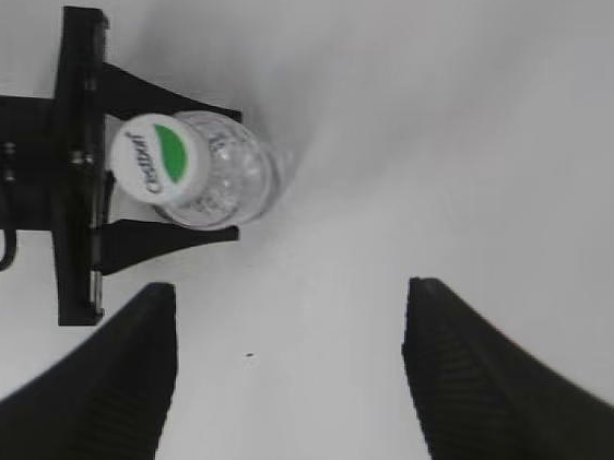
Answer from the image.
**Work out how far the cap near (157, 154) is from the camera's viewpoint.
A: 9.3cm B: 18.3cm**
B: 18.3cm

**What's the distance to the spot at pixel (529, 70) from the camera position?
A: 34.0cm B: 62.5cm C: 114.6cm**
A: 34.0cm

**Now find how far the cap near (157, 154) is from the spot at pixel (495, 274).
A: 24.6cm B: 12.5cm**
A: 24.6cm

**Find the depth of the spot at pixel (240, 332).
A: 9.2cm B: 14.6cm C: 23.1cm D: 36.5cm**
D: 36.5cm

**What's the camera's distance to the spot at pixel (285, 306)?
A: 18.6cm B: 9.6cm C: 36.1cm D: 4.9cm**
C: 36.1cm

